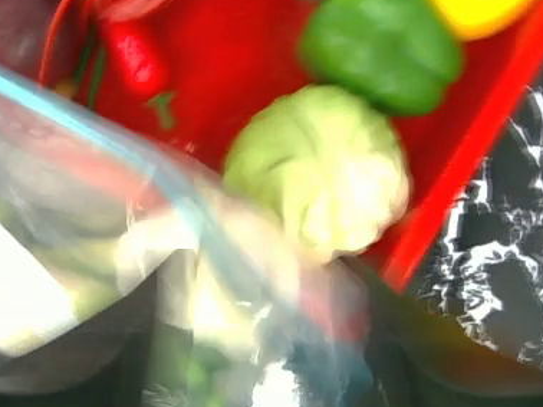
The left/right displacement of the green pepper near column 375, row 40 relative to the tool tip is 0.06 m right.
The red basket near column 229, row 40 lies to the gripper's left.
In the gripper's forward direction, the gap from the tips to the green pepper near column 375, row 40 measures 0.17 m.
Only counting the approach direction, the red basket near column 229, row 40 is forward of the fingertip plane by 0.23 m.
